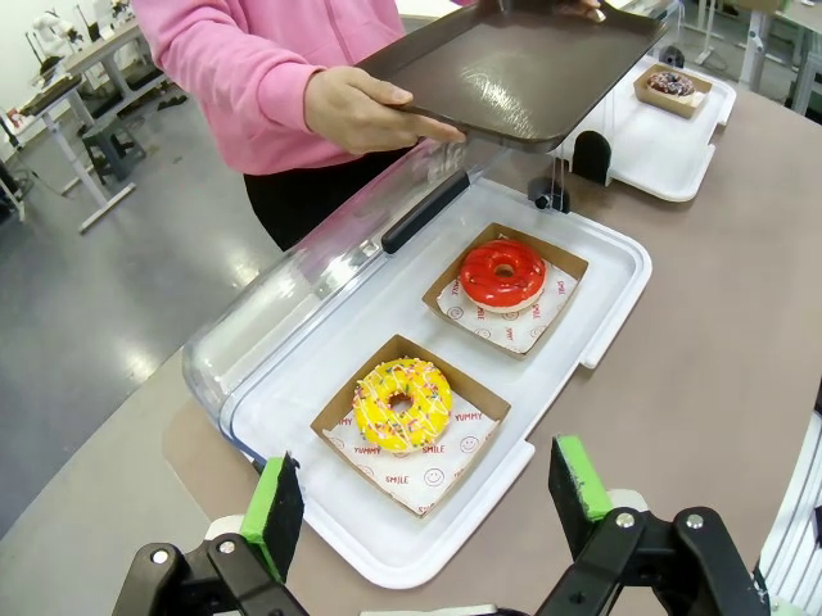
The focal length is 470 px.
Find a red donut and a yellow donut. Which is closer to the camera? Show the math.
Red donut: pixel (504, 275), depth ≈ 50.2 cm
Yellow donut: pixel (415, 381), depth ≈ 43.3 cm
Compare the depths: 43.3 < 50.2
Answer: yellow donut
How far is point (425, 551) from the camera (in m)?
0.369
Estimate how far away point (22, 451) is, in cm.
156.6
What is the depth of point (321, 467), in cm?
43.2
